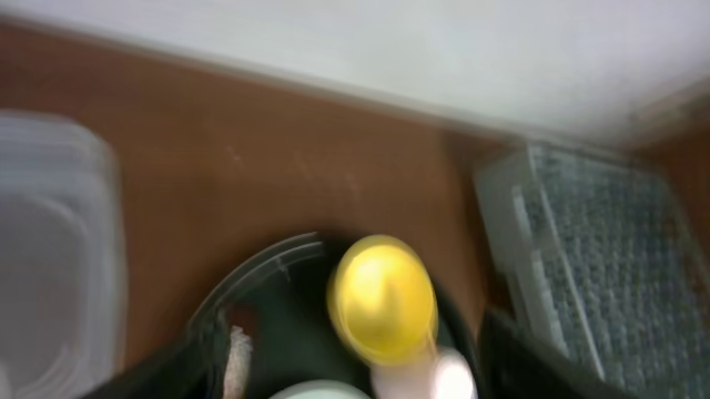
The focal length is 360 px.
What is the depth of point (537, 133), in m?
0.718
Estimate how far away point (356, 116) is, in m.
0.520
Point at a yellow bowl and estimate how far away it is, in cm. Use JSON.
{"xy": [381, 294], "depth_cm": 42.2}
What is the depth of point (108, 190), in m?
0.327
